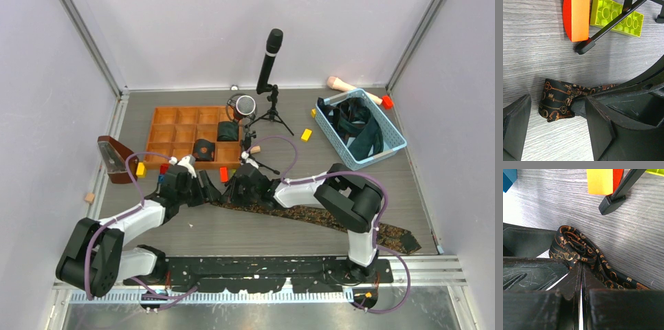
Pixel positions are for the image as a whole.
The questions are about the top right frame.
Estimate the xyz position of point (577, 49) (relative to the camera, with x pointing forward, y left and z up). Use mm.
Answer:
(167, 7, 35)

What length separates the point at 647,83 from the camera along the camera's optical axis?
145mm

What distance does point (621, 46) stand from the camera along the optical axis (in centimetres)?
23.2

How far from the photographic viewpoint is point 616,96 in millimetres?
149

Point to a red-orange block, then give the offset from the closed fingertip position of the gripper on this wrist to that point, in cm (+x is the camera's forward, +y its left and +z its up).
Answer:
(576, 18), offset (0.1, -2.1, 8.2)

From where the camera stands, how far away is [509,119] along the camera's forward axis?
80 millimetres

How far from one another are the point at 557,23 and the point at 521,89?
3.10 inches

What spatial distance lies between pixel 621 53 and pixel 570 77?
0.10 metres

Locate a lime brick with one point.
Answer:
(614,15)

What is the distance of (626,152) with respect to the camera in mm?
64

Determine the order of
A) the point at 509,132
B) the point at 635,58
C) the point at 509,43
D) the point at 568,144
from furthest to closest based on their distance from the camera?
the point at 635,58 > the point at 568,144 > the point at 509,43 > the point at 509,132

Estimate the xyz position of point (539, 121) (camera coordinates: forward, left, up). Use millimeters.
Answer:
(160, 50, -47)

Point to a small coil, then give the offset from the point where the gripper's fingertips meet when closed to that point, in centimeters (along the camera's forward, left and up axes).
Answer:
[556,104], offset (0.3, 0.0, -0.6)

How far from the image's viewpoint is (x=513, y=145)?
0.289ft

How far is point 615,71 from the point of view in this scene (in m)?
0.23

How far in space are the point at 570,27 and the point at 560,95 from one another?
7.1 cm

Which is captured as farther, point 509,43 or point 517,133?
point 509,43

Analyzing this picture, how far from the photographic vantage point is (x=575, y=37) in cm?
15.5

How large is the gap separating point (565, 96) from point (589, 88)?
0.143 ft

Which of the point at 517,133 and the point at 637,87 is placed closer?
the point at 517,133
